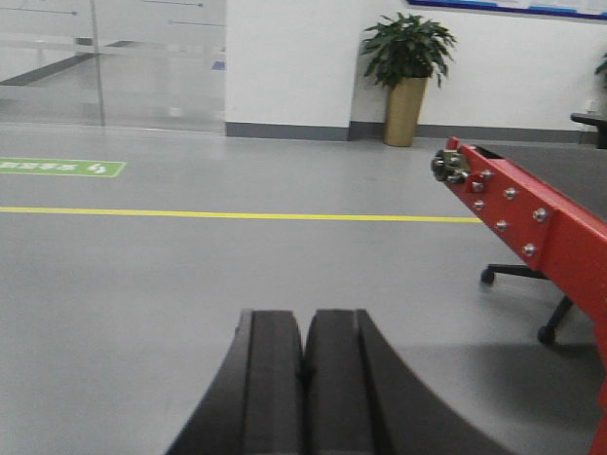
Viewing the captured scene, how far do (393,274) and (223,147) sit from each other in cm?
178.4

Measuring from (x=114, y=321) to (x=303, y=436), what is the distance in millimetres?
1586

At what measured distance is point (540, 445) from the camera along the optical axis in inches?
48.67

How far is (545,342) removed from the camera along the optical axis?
161.8cm

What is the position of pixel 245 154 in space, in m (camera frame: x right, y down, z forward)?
(-0.389, -0.486, 3.184)

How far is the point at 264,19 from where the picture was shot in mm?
3257

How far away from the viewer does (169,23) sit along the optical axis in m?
3.223

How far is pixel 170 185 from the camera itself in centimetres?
259.5

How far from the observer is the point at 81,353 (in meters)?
1.403

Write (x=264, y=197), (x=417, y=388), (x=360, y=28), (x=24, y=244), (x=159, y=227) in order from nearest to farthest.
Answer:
(x=417, y=388) → (x=24, y=244) → (x=159, y=227) → (x=264, y=197) → (x=360, y=28)

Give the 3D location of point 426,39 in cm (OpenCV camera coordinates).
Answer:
(82.2, -126.4, 321.9)

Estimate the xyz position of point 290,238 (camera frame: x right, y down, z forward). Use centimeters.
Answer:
(-5.7, 4.8, 214.4)

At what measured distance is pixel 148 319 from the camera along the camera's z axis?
5.124ft

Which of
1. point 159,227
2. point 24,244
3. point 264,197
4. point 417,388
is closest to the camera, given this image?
point 417,388

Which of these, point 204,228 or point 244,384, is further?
point 204,228

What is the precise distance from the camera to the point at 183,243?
2.033 metres

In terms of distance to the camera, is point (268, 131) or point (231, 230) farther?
point (268, 131)

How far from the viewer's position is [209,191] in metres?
2.554

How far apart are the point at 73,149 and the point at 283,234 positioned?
165.7 centimetres

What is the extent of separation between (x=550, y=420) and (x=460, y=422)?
1.444 metres

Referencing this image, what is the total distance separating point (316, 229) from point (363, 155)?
1.280 m

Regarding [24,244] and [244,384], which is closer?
[244,384]

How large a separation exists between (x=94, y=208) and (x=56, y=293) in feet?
2.334
